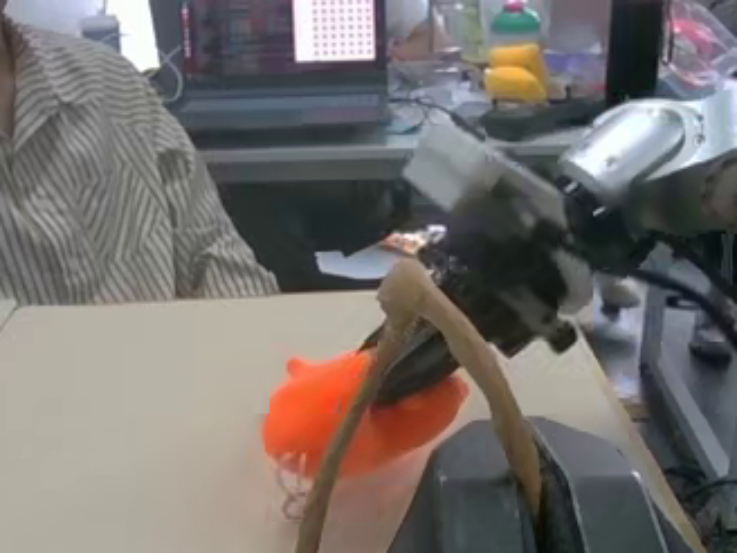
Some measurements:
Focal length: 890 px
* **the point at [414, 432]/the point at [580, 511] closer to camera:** the point at [580, 511]
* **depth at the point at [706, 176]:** 37 cm
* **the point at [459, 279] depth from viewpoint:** 37 cm
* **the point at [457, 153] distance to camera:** 37 cm
